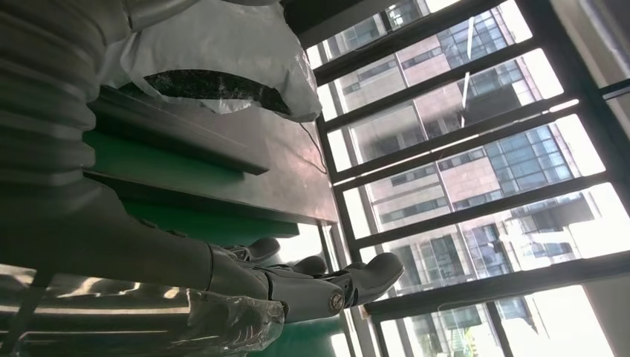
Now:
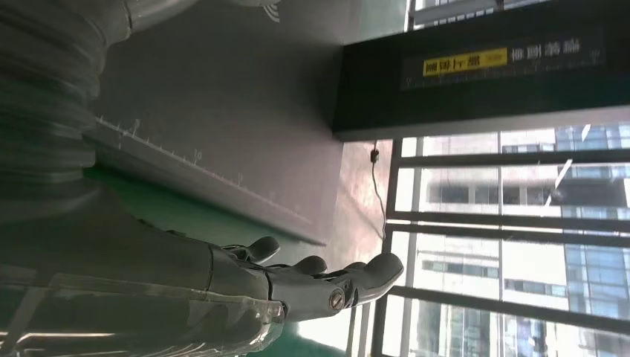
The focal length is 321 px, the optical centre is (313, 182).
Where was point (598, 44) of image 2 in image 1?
out of view
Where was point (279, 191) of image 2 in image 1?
[203, 115]
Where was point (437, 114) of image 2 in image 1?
[322, 17]
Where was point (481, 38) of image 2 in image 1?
out of view
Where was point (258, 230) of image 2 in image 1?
[198, 162]
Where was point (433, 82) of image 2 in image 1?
out of view
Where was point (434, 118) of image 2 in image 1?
[321, 21]
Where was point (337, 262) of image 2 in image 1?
[289, 195]
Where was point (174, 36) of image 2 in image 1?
out of view
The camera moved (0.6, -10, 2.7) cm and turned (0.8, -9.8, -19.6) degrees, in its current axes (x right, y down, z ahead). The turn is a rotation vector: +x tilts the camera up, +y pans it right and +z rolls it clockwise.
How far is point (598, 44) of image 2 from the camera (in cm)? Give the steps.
Same point in image 1: out of view, so can't triangulate
Estimated depth ≈ 32.1 cm
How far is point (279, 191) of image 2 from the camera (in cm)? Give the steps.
Same point in image 1: (203, 115)
Lens distortion: small
With the camera's turn undone = (203, 115) rotated by (-0.8, 9.8, 19.6) degrees = (287, 99)
Shift in y = 99 - 191 = -92 px
Pixels from centre = 99 - 182 = -83 px
Depth = (focal length * move down - pixels from centre * move ahead) / shift = (321 * (-10) - (-83) * 2.7) / (-92) = (-3210 - (-224.1)) / (-92) = -2985.9 / (-92) = 32.5 cm
